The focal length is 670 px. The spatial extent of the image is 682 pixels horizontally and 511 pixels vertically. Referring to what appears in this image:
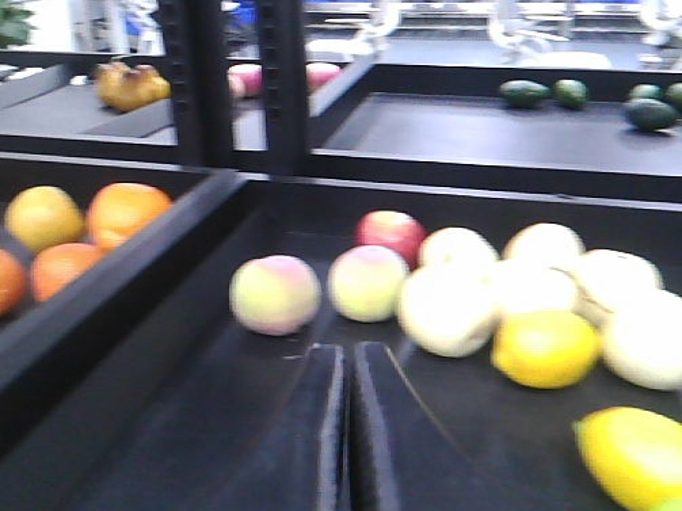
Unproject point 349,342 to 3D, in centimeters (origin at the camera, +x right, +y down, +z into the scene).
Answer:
(0.8, 8.3, 64.7)

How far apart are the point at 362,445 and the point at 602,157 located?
44.79 inches

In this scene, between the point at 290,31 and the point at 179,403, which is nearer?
the point at 179,403

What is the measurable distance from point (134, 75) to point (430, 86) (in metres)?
0.67

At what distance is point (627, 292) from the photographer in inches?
24.18

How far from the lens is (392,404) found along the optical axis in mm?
94

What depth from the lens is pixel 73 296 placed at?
0.59 metres

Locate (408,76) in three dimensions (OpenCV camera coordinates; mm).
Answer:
(160, -424, 1574)

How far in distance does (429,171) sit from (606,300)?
35.4cm

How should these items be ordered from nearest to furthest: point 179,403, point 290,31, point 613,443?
1. point 613,443
2. point 179,403
3. point 290,31

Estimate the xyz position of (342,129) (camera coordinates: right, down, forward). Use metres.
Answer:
(0.002, -0.244, 1.290)

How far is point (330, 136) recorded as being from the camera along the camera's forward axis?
1199 mm

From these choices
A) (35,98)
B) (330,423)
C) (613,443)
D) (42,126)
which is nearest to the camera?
(330,423)

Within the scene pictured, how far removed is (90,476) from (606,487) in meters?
0.36

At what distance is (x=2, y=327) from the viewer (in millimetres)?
672

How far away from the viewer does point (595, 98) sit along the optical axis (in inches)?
58.83

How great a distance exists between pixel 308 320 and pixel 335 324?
30mm

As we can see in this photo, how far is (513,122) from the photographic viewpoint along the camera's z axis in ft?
4.39

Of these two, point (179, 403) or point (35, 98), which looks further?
point (35, 98)

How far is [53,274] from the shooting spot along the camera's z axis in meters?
0.65

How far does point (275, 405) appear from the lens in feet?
1.85

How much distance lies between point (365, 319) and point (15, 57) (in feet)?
5.12

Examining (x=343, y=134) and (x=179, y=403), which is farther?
(x=343, y=134)
